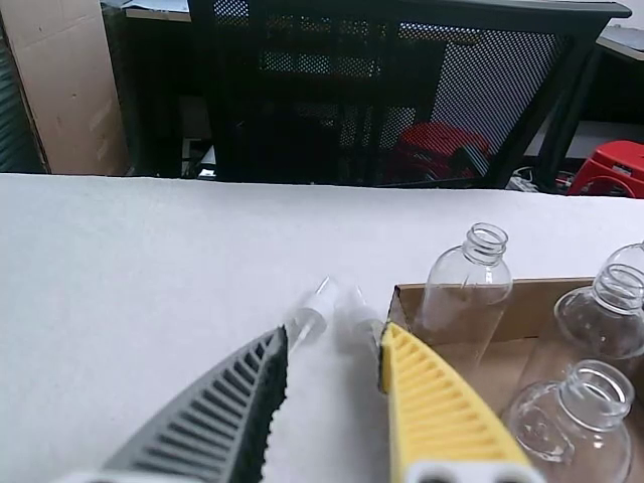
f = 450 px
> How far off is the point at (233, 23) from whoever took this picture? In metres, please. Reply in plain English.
The depth of the point at (233, 23) is 0.563 m.
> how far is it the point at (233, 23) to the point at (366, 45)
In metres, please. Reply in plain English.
A string stretched from the point at (233, 23) to the point at (366, 45) would measure 0.169 m.
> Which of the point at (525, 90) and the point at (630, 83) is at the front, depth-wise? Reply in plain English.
Between the point at (630, 83) and the point at (525, 90), the nearer to the camera turns out to be the point at (525, 90).
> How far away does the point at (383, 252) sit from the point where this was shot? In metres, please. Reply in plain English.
The camera is separated from the point at (383, 252) by 0.426 m.
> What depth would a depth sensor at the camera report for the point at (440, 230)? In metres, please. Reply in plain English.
Measured from the camera, the point at (440, 230) is 0.461 m away.
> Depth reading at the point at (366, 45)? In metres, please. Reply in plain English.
The point at (366, 45) sits 0.589 m from the camera.
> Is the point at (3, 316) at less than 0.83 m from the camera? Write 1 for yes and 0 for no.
1
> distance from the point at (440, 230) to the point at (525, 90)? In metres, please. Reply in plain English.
The point at (525, 90) lies at a distance from the point at (440, 230) of about 0.325 m.
